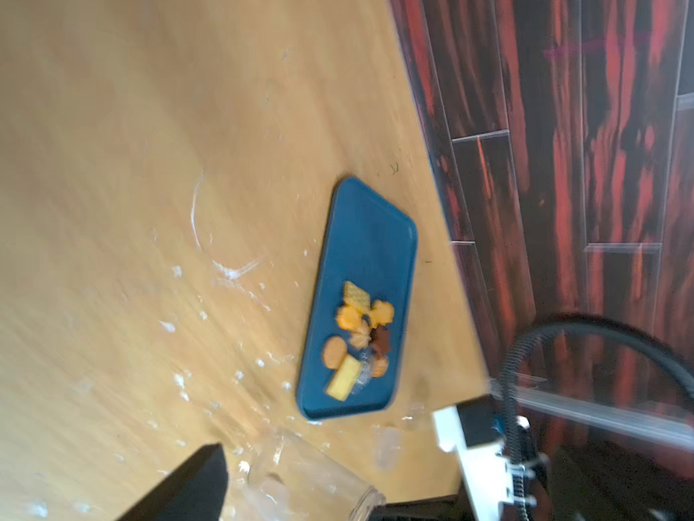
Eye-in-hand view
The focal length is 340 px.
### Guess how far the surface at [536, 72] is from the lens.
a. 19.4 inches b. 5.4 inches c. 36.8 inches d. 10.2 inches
a

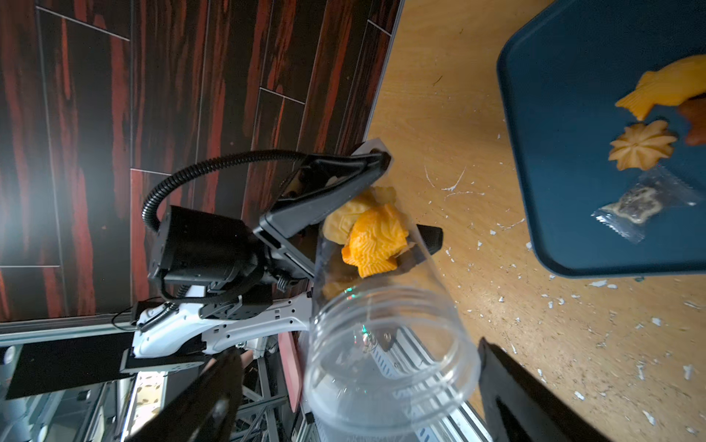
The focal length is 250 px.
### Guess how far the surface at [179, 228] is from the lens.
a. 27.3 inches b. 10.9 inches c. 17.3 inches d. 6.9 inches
d

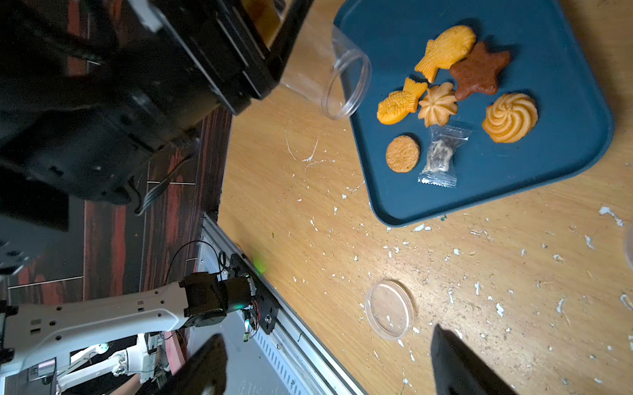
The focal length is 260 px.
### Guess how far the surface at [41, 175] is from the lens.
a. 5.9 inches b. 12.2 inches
a

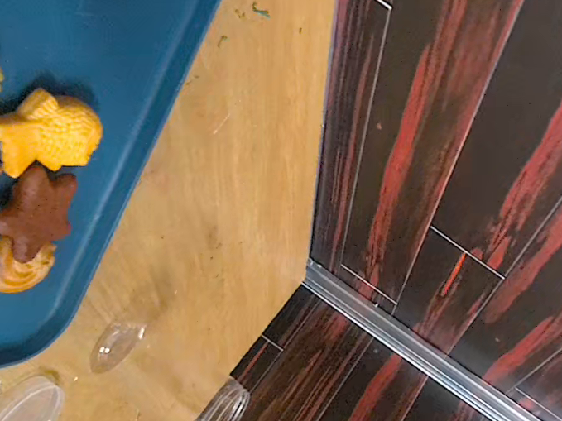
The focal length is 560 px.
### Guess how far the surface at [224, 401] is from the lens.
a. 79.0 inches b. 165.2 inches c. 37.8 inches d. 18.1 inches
d

